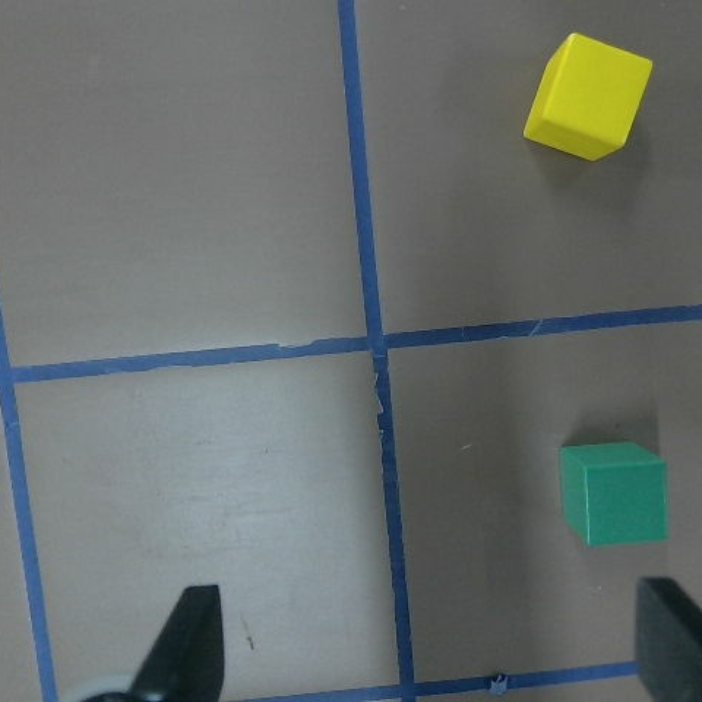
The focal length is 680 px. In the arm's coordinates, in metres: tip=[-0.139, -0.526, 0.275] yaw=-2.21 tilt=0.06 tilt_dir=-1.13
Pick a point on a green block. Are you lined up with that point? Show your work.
Green block: pixel (616, 503)
Going straight down, the gripper lands at: (381, 416)
Offset right in the picture: about 0.135 m
Offset up in the picture: about -0.048 m
Picture right, in the arm's axes = (cos(yaw), sin(yaw)) = (cos(-2.21), sin(-2.21)) = (-0.597, -0.803)
Picture up, in the arm's axes = (-sin(yaw), cos(yaw)) = (0.803, -0.597)
Move = offset right * picture right + offset up * picture up = 0.135 * (-0.597, -0.803) + (-0.048) * (0.803, -0.597) = (-0.119, -0.080) m
Goal = tip + move = (-0.139, -0.526) + (-0.119, -0.080) = (-0.258, -0.606) m
Length of the move = sqrt((-0.119)^2 + (-0.080)^2) = 0.143 m
Lined up (within 0.02 m)? 0.143 >= 0.02, so no
